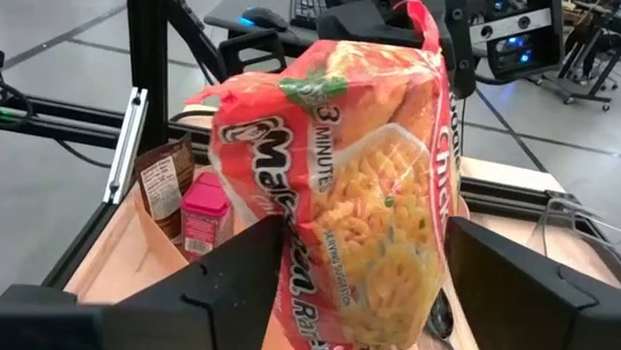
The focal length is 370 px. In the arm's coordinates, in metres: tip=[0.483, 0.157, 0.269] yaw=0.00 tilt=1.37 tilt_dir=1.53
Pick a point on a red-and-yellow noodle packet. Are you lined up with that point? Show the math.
Red-and-yellow noodle packet: pixel (333, 157)
Going straight down, the gripper lands at: (365, 230)
Error right in the picture ≈ -0.014 m
Error up in the picture ≈ 0.003 m
Picture right, in the arm's axes = (cos(yaw), sin(yaw)) = (cos(0.00), sin(0.00)) = (1.000, 0.000)
Picture up, in the arm's axes = (-sin(yaw), cos(yaw)) = (0.000, 1.000)
Move = error right · picture right + error up · picture up = -0.014 · (1.000, 0.000) + 0.003 · (0.000, 1.000) = (-0.014, 0.003) m
Goal = tip + move = (0.483, 0.157) + (-0.014, 0.003) = (0.469, 0.160) m
Length of the move = √((-0.014)² + 0.003²) = 0.014 m
Lined up (within 0.02 m)? 0.014 < 0.02, so yes
